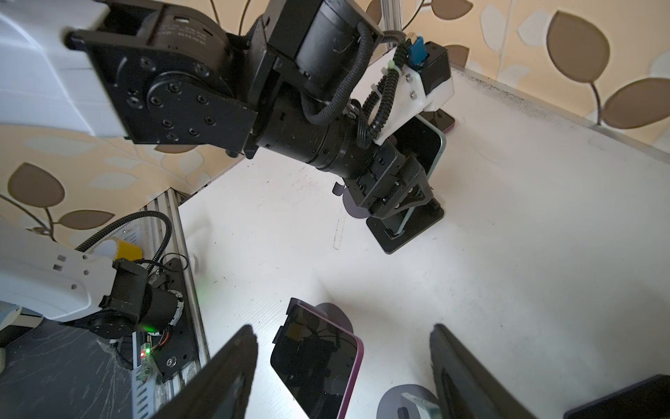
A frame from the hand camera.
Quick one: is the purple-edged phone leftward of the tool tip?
yes
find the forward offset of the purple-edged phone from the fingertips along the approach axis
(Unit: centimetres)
8.5 centimeters
